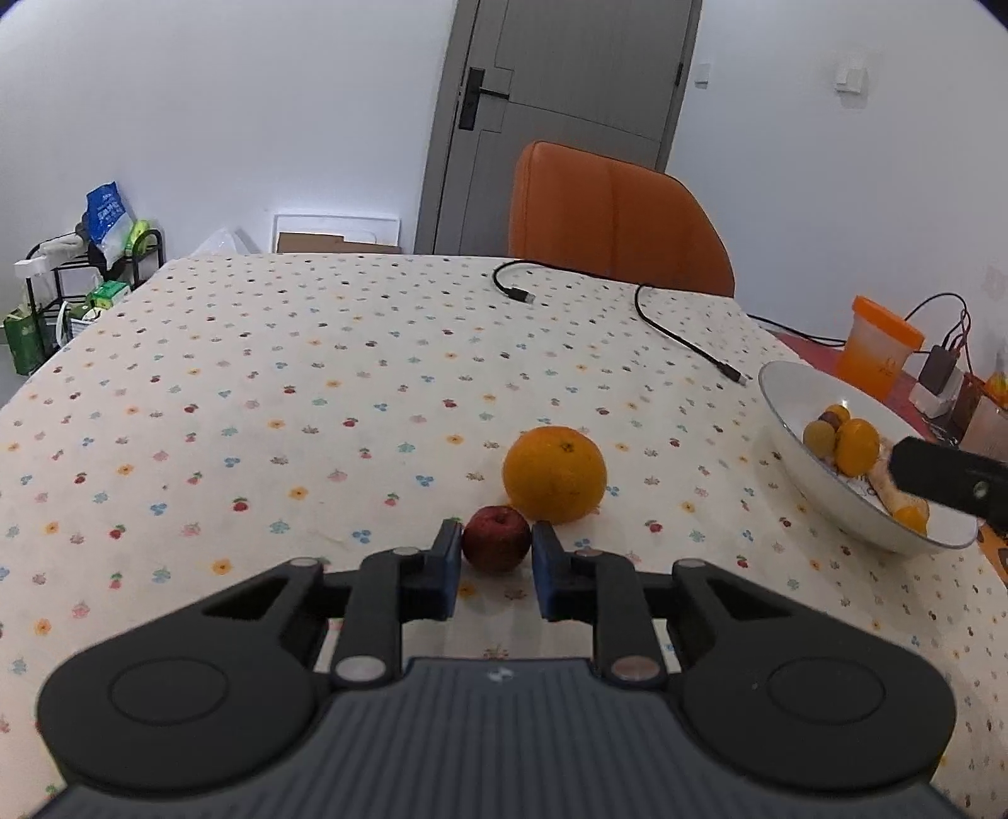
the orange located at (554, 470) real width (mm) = 43
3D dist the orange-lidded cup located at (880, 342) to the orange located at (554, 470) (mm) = 467
